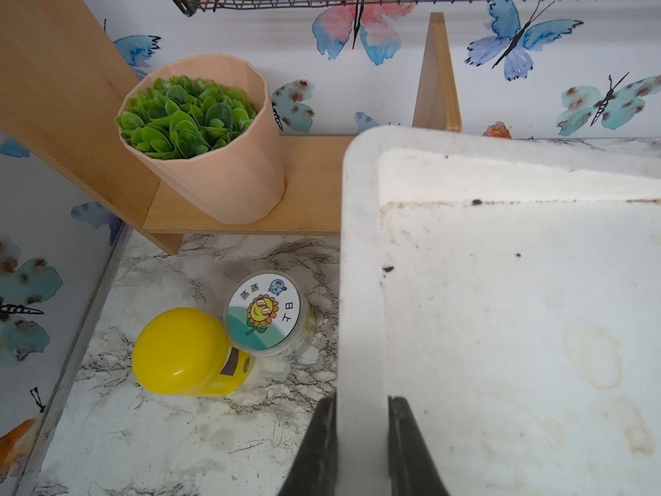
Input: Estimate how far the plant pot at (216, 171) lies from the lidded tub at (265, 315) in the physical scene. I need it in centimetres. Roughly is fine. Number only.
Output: 14
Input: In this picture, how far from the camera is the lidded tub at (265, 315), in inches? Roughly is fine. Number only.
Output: 11
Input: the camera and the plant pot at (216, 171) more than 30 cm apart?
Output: no
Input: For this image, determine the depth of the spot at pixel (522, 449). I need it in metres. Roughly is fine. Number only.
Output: 0.10
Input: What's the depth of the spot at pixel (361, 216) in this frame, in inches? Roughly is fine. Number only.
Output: 4
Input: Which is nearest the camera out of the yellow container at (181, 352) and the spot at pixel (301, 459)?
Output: spot at pixel (301, 459)
